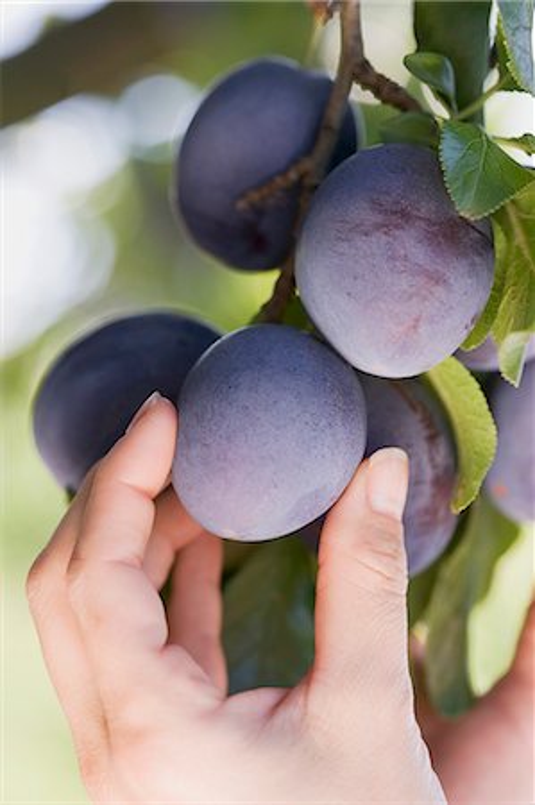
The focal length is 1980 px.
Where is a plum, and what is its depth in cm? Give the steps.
Location: (392, 262)
Opposite edges: (374, 147), (410, 376)
Size in pixels = √((410 − 374)² + (376 − 147)²) = 232 px
Real size ≈ 5.3 cm
Distance = focal length × real size / size in pixels = 1980 × 5.3 / 232 = 45.2 cm
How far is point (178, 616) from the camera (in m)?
0.553
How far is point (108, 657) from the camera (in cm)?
46.0
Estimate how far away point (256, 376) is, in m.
0.453
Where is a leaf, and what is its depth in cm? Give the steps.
Location: (460, 605)
Opposite edges: (437, 709), (487, 501)
Size in pixels = √((487 − 437)² + (709 − 501)²) = 214 px
Real size ≈ 6.1 cm
Distance = focal length × real size / size in pixels = 1980 × 6.1 / 214 = 56.4 cm
